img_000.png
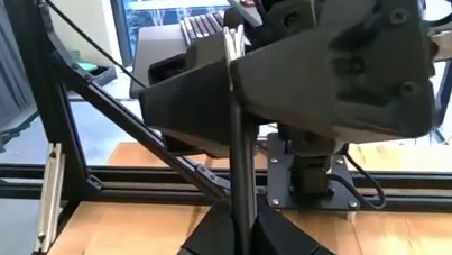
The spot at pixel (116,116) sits 49.0 cm from the camera.
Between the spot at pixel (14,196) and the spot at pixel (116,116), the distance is 26.1 cm.
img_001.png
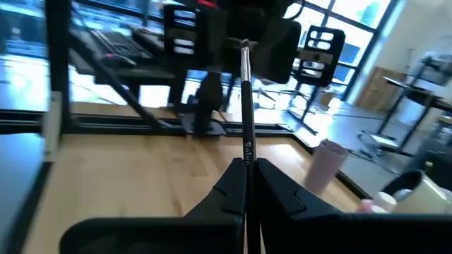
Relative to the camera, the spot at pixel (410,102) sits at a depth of 333.9 cm.
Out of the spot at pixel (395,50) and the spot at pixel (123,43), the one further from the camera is the spot at pixel (395,50).
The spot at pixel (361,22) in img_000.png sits 12.9 cm from the camera.
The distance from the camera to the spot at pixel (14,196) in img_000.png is 58.3 cm.
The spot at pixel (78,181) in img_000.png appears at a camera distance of 54.7 cm.
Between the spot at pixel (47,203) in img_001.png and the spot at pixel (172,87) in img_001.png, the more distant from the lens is the spot at pixel (172,87) in img_001.png.
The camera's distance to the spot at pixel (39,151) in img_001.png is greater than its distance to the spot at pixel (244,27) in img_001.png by 24.1 cm.
